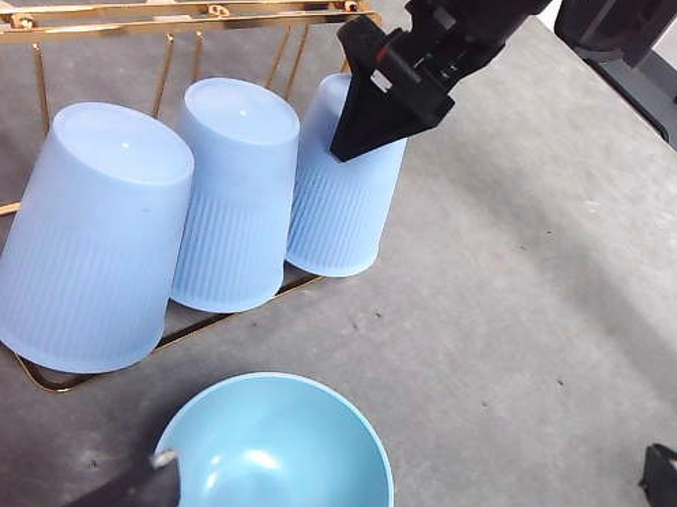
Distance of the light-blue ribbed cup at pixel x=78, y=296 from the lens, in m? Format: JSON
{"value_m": 0.278}
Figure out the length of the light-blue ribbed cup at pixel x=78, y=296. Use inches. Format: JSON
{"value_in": 5.0}
